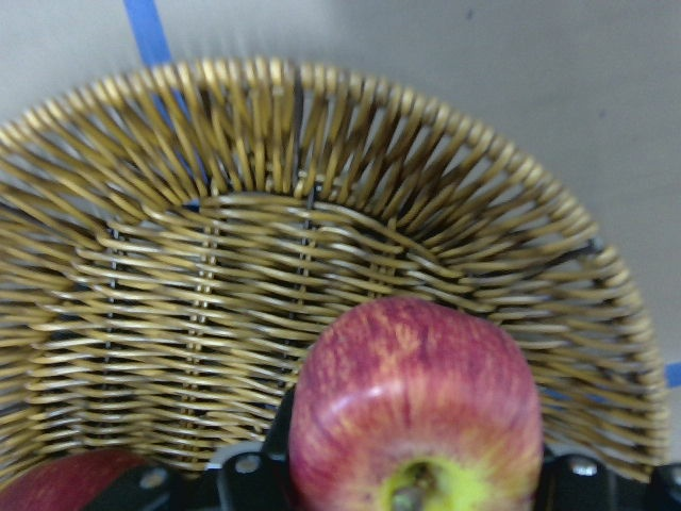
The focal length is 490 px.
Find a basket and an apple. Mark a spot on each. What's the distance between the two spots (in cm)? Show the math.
Basket: pixel (199, 210), depth ~ 16.8 cm
Apple: pixel (417, 415), depth ~ 10.4 cm
Offset across the image ~ 8.1 cm
Depth offset = 16.8 - 10.4 = 6.4 cm
Straight-line distance = sqrt(offset across the image**2 + depth offset**2) = sqrt(8.1**2 + 6.4**2) = 10.3 cm
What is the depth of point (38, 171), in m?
0.140
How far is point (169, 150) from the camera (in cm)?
14.4
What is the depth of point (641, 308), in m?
0.137
